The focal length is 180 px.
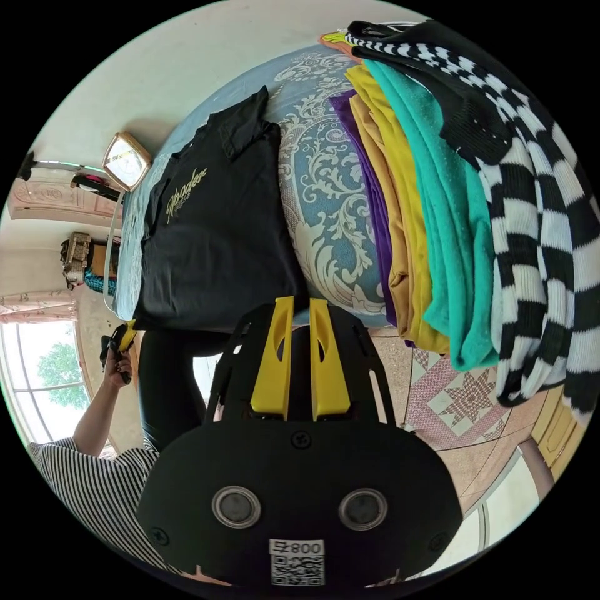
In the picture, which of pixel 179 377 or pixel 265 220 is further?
pixel 179 377

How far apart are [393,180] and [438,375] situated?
822 millimetres

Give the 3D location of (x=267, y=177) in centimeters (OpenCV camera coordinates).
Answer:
(-5.1, -19.4, 22.5)

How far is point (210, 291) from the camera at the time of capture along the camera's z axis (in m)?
0.278

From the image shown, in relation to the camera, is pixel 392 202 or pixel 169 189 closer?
pixel 392 202

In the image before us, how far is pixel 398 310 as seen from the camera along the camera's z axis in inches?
5.60

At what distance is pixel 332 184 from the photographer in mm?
189

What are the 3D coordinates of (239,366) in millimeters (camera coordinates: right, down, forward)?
(-27, 28, 72)

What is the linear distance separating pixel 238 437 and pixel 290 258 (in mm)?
188

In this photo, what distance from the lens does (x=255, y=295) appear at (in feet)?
0.765

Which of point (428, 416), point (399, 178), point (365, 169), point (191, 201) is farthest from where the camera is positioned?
point (428, 416)

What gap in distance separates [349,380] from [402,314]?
101mm

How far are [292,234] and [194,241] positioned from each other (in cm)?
23.1

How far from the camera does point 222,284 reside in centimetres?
26.4

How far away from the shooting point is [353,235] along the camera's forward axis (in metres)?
0.179

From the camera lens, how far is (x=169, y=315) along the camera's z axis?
0.380m

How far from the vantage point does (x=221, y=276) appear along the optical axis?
265 mm

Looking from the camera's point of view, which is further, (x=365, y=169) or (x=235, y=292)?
(x=235, y=292)

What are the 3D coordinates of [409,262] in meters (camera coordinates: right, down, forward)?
(0.089, -0.034, 0.126)

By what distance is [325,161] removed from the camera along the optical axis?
193 mm

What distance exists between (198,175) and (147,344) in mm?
468

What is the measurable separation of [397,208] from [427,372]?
77.8cm

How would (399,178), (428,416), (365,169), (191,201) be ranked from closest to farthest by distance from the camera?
(399,178)
(365,169)
(191,201)
(428,416)
